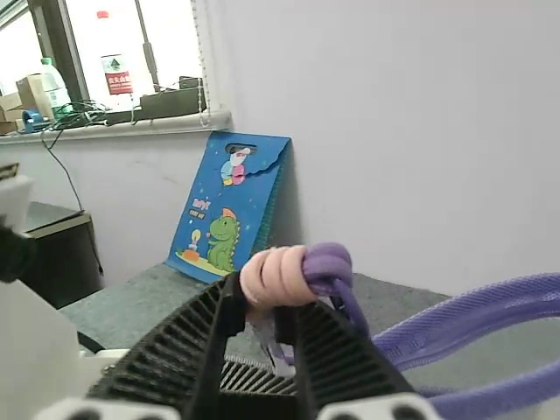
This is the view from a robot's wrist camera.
Depth-wise, which is further back, the surface at x=66, y=213 or the blue dinosaur bag seen at x=231, y=205? Format: JSON
=> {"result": "surface at x=66, y=213"}
depth from camera for the surface at x=216, y=350
Measure in cm. Format: JSON
=> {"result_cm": 9.8}
How far from the camera would you say the surface at x=79, y=183 is? Measure in cm. Format: JSON
=> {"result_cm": 112.1}
